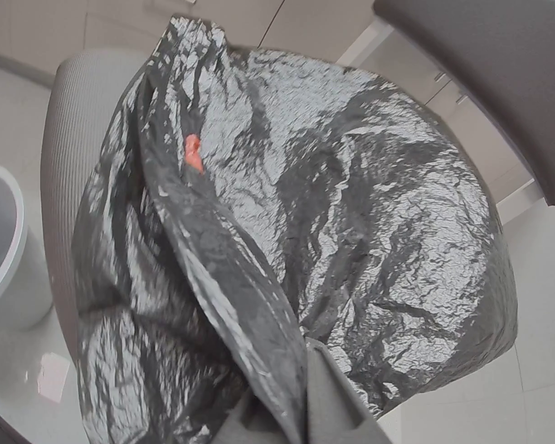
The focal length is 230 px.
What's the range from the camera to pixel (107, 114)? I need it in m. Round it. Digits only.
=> 0.13
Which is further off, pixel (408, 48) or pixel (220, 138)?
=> pixel (408, 48)
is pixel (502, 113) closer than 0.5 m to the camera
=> Yes.
